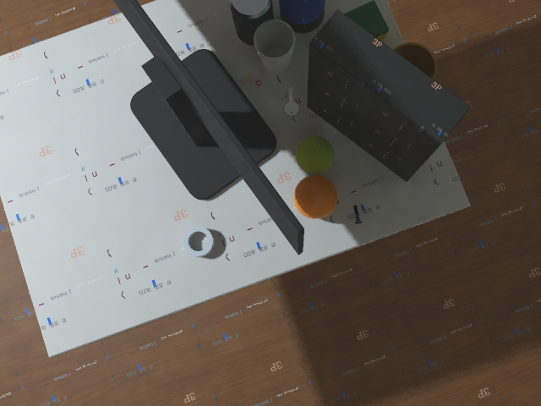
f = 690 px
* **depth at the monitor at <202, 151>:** 113.3 cm
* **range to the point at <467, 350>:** 166.5 cm
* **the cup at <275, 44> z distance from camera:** 114.6 cm
